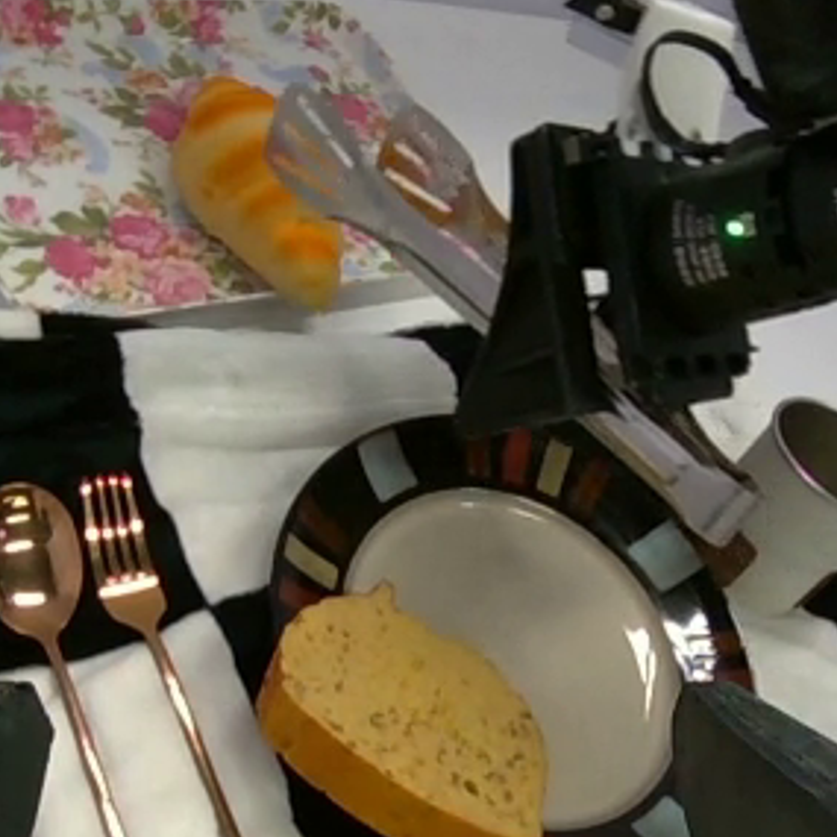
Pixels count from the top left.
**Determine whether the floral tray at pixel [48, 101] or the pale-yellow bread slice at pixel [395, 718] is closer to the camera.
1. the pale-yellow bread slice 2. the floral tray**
1

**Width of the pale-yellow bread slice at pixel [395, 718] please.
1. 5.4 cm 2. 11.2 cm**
2

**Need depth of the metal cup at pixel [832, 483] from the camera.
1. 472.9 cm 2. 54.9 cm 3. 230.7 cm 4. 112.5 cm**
2

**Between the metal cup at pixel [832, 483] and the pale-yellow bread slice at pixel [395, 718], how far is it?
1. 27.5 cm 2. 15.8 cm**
1

